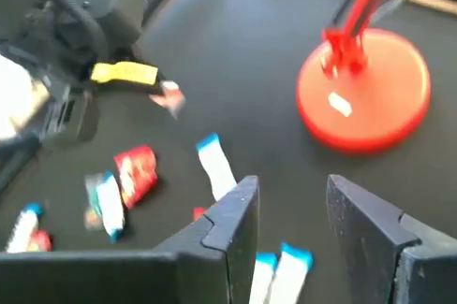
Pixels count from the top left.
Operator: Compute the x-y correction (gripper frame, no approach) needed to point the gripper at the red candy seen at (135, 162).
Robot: left by 20.4 cm and down by 13.3 cm
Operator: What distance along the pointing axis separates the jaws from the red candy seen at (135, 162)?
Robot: about 29.9 cm
